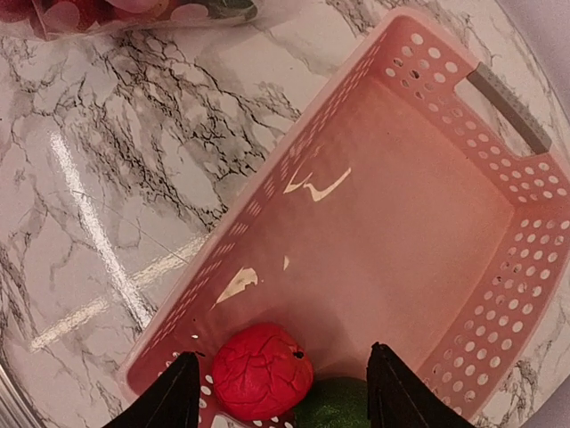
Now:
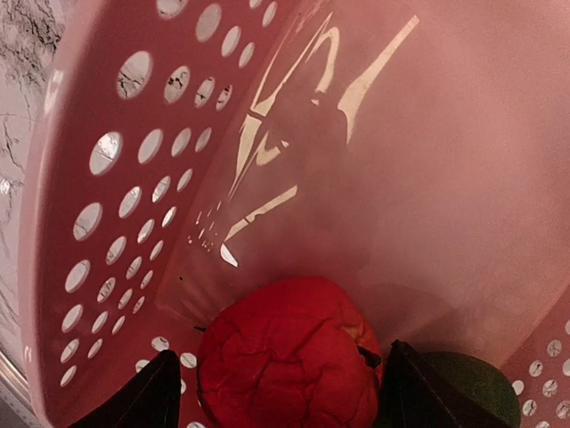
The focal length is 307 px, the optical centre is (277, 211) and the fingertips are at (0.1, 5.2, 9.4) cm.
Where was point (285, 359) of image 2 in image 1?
[256, 355]
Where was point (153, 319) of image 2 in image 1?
[172, 343]
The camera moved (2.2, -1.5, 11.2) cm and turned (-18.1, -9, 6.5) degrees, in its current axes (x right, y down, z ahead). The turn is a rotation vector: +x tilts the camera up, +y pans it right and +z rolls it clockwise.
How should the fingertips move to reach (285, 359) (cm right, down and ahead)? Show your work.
Same point in image 1: (256, 355)
Lens distortion: large, but it mostly cancels out here
Without the rotation = (256, 355) rotated by (18.1, 9, -6.5) degrees = (314, 248)
Parallax in y = 248 − 359 = -111 px
Pixels from centre = 248 − 211 = 37 px
Depth = (focal length × move down − pixels from centre × move ahead) ÷ parallax = (307 × (-1.5) − 37 × 11.2) ÷ (-111) = (-460.5 − 414.4) ÷ (-111) = -874.9 ÷ (-111) = 7.9 cm
Right of the camera ≈ 0.2 cm
Down from the camera ≈ 4.1 cm
Offset = (right, down, depth) − fingertips = (0.2, 4.1, 7.9) − (0.1, 5.2, 9.4) = (0.1, -1.1, -1.5) cm
Between the fingers? maybe
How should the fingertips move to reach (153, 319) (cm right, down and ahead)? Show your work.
Same point in image 1: (172, 343)
Lens distortion: large, but it mostly cancels out here
Without the rotation = (172, 343) rotated by (18.1, 9, -6.5) degrees = (238, 243)
Parallax in x = 238 − 153 = 85 px
Pixels from centre = 238 − 277 = -39 px
Depth = (focal length × move right − pixels from centre × move ahead) ÷ parallax = (307 × 2.2 − (-39) × 11.2) ÷ 85 = (675.4 − (-436.8)) ÷ 85 = 1112.2 ÷ 85 = 13.1 cm
Right of the camera ≈ -5.9 cm
Down from the camera ≈ 5.1 cm
Offset = (right, down, depth) − fingertips = (-5.9, 5.1, 13.1) − (0.1, 5.2, 9.4) = (-6.0, -0.1, 3.7) cm
Between the fingers? no
